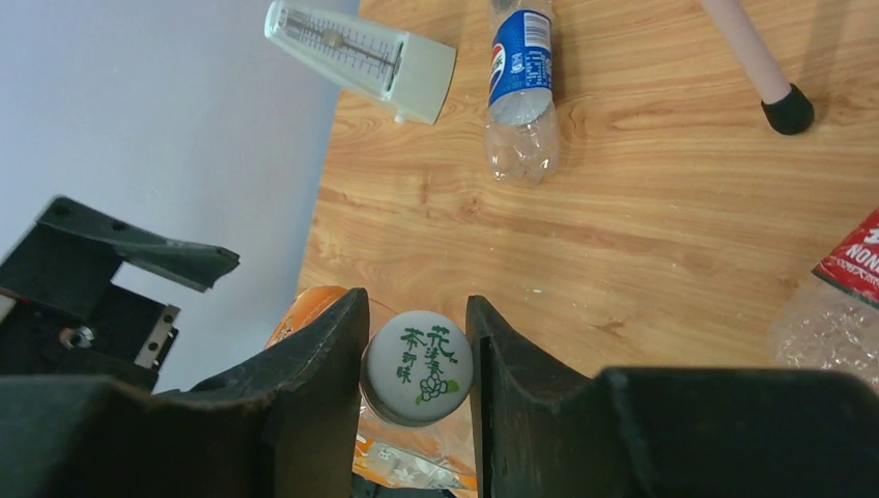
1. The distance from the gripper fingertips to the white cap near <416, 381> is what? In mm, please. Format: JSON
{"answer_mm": 40}
